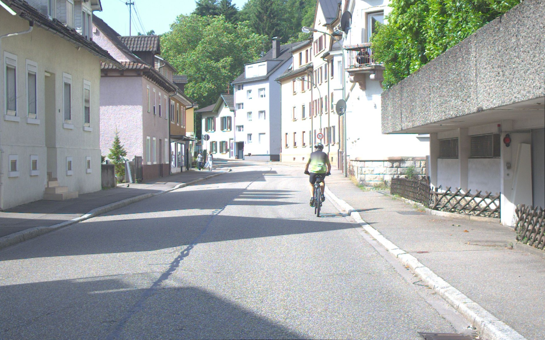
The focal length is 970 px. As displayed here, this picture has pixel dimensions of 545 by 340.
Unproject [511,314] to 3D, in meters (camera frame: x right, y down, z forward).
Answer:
(2.16, 1.33, 8.73)

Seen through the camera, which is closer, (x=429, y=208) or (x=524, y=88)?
(x=524, y=88)

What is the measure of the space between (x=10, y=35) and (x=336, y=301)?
1785 centimetres

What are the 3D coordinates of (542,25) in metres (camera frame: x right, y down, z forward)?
(3.47, -1.79, 12.40)

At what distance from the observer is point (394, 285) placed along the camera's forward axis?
37.1 feet

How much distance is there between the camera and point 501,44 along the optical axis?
14.8 meters

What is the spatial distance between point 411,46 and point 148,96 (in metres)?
25.5

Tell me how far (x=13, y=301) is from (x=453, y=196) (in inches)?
738

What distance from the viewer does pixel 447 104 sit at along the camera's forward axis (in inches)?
781

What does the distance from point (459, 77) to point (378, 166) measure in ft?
69.3

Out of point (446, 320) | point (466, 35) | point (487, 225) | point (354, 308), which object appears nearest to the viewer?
point (446, 320)

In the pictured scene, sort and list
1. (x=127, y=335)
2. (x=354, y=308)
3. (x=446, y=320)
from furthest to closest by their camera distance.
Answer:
(x=354, y=308) > (x=446, y=320) > (x=127, y=335)

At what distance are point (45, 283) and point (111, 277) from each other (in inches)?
31.7

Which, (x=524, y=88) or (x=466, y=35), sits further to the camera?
(x=466, y=35)

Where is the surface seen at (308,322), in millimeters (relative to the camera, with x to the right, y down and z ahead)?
(342, 1395, 8749)

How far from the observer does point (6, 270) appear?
44.5 ft

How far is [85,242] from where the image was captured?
58.4 ft

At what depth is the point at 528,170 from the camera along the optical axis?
20.7 meters

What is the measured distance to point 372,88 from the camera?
39.5 m

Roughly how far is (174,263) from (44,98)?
1675 centimetres

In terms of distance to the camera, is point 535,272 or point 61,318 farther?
point 535,272

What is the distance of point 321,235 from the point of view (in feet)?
59.3

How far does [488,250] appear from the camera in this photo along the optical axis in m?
14.5
